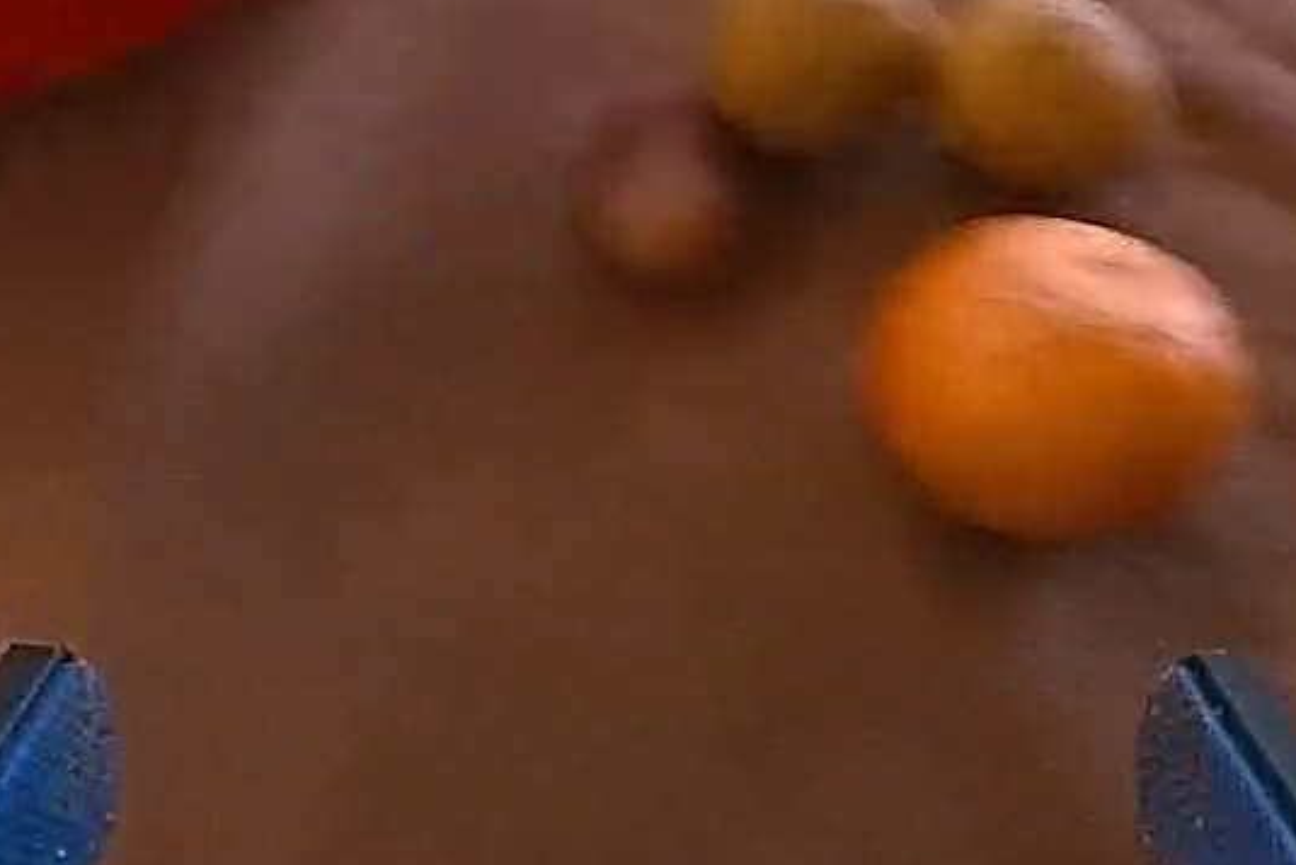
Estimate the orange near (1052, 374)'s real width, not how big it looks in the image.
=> 3.9 cm
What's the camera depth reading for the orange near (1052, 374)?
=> 13.7 cm
